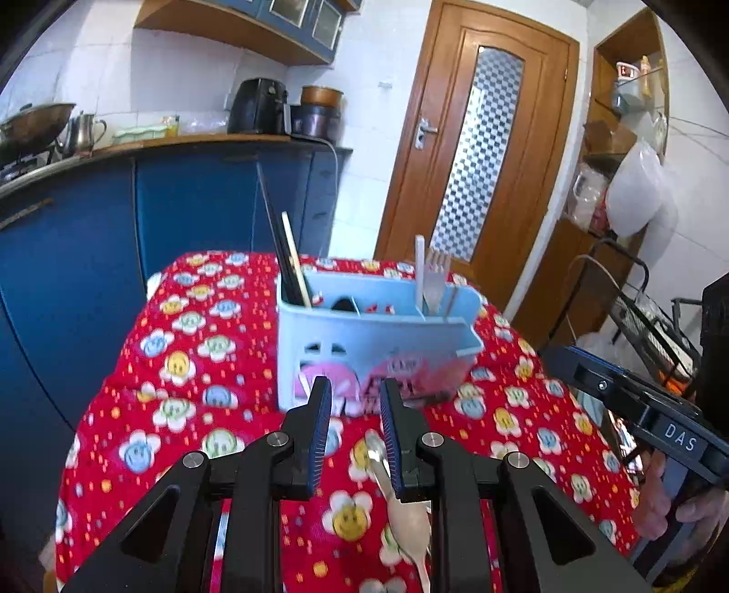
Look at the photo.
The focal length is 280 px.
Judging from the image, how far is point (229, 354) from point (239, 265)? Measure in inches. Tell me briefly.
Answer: Best guess: 8.4 inches.
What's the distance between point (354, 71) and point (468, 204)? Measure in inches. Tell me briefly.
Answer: Around 39.9 inches, point to point.
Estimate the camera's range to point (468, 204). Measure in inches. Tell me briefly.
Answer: About 53.8 inches from the camera.
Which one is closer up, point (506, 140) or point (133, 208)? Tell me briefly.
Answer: Point (133, 208) is closer to the camera.
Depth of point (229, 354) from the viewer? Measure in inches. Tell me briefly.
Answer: It's 10.7 inches away.
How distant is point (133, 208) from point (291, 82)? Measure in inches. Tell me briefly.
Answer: Somewhere around 56.8 inches.
